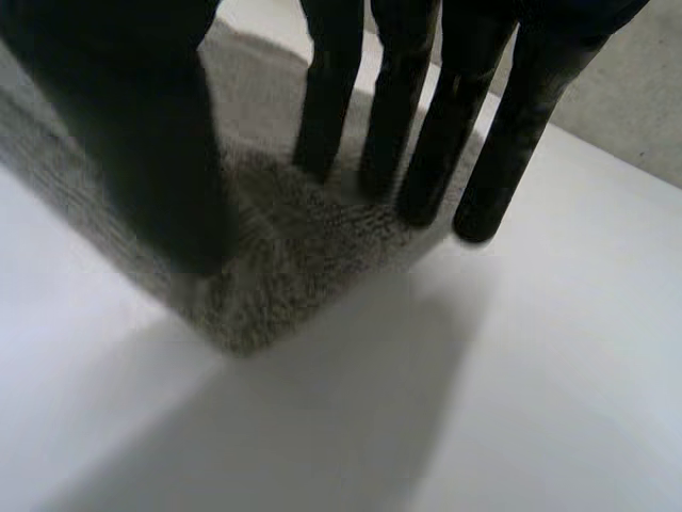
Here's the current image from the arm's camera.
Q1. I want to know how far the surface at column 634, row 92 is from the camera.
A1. 54.7cm

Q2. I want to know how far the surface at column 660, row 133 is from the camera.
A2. 54.8cm

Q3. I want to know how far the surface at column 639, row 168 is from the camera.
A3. 57.2cm

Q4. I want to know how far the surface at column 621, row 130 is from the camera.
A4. 56.9cm

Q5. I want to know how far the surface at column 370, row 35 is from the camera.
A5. 70.5cm

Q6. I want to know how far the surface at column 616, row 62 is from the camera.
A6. 54.6cm

